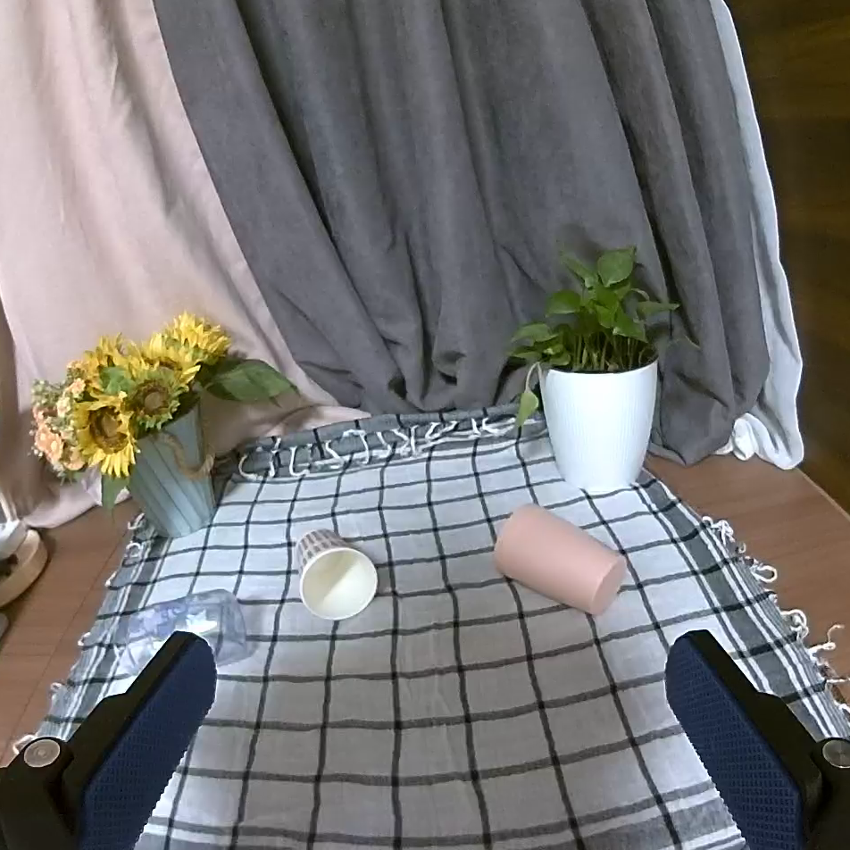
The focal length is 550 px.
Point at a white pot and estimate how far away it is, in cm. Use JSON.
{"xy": [597, 414], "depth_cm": 57.4}
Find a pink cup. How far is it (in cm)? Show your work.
Position in the image: (543, 551)
Opposite edges: (543, 592), (575, 527)
Apparent size = sqrt((575 - 543)**2 + (592 - 527)**2) = 72 px
Actual size ~ 6.5 cm
Depth = focal length * actual size / apparent size = 550 * 6.5 / 72 = 49.7 cm
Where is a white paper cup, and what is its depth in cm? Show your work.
Position in the image: (339, 575)
Opposite edges: (300, 577), (375, 571)
Apparent size = sqrt((375 - 300)**2 + (577 - 571)**2) = 75 px
Actual size ~ 7.1 cm
Depth = focal length * actual size / apparent size = 550 * 7.1 / 75 = 52.1 cm
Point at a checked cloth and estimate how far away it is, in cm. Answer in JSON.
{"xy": [468, 761], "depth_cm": 35.9}
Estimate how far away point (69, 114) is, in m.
0.491
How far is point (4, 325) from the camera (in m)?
0.652
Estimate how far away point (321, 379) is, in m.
0.804
